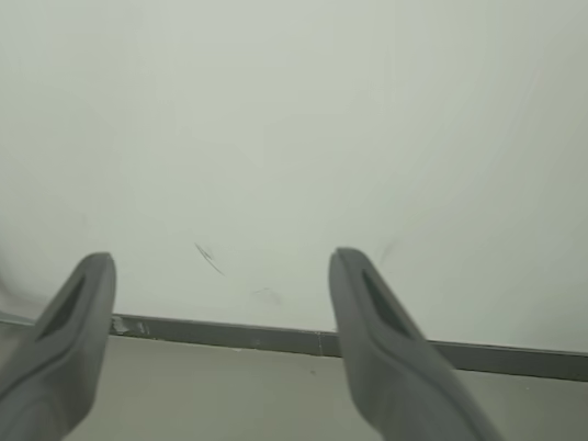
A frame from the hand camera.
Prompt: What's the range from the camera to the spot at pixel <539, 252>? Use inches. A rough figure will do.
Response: About 26 in.

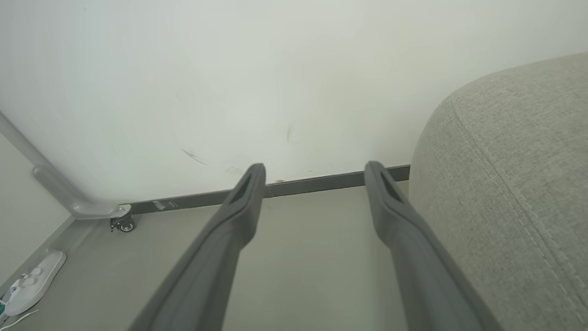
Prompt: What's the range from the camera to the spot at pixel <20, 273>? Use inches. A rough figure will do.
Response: About 24 in.

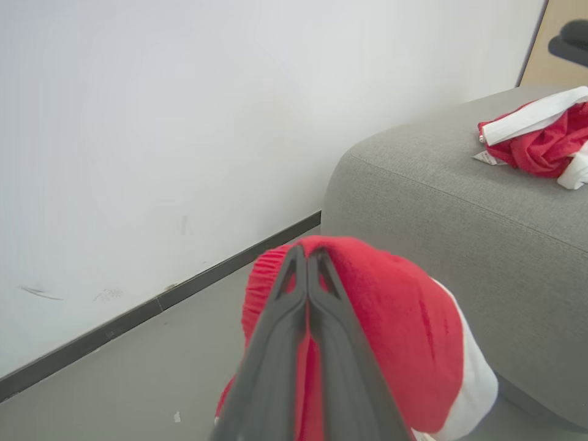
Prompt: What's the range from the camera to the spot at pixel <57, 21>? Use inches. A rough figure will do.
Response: About 14 in.

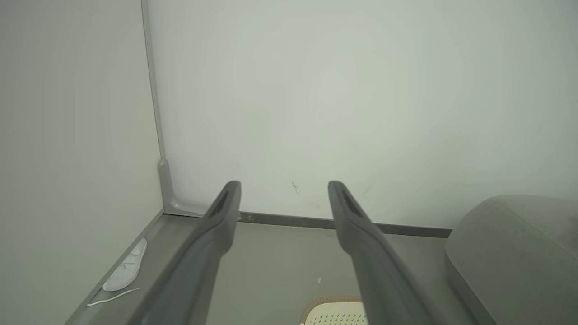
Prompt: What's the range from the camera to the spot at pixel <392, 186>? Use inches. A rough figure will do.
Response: About 30 in.

